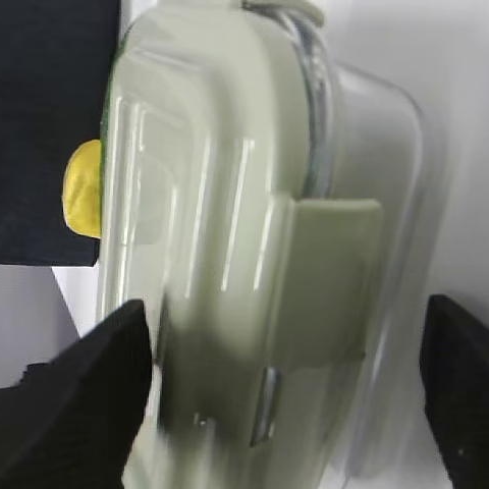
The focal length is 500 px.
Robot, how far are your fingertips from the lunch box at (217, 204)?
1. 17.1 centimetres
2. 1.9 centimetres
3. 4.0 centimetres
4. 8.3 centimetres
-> 3. 4.0 centimetres
